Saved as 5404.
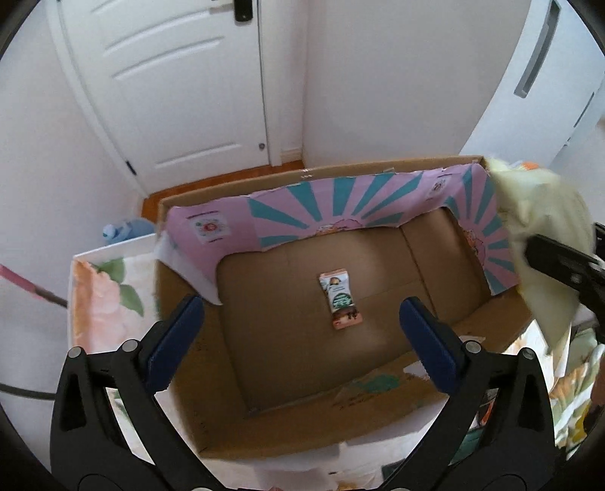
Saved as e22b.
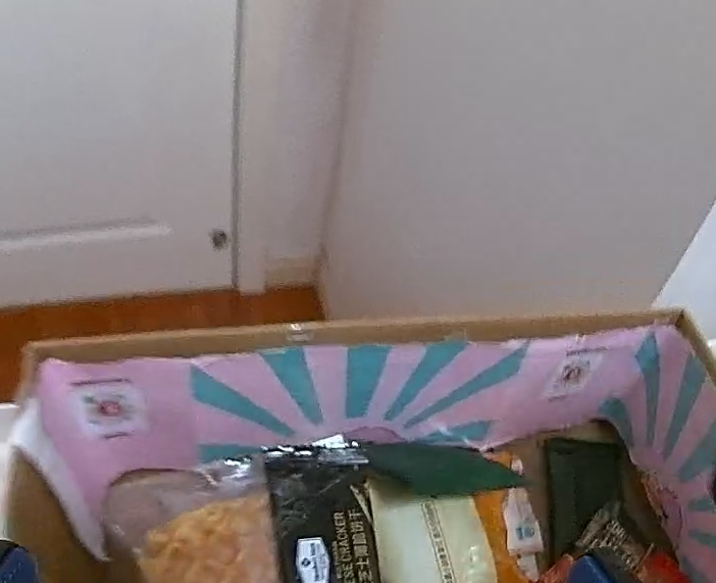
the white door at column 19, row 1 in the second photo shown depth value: 802 millimetres
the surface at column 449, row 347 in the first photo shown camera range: 61 millimetres
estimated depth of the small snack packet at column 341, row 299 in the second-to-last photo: 206 millimetres
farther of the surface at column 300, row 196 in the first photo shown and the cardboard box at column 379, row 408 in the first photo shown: The surface at column 300, row 196 in the first photo shown
